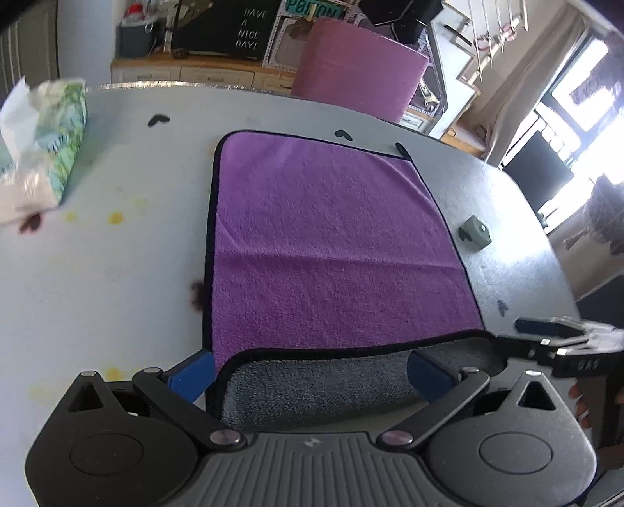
Depth reading at pixel x=516, y=140? I need it in mm. Number only.
2074
Measure pixel x=516, y=140 to pixel x=248, y=169, straight line. I need it in mm. Number only.
3054
Need depth of pixel x=91, y=173 from the camera. I need it in mm. Number only.
227
Tell me the distance between the camera and pixel x=134, y=264. I need it in mm. Number only.
206
Need depth of pixel x=403, y=390 from the camera. I need it in mm. Number only.
210
How far from the camera would you say pixel x=234, y=286 is? I need it in mm. Number only.
224
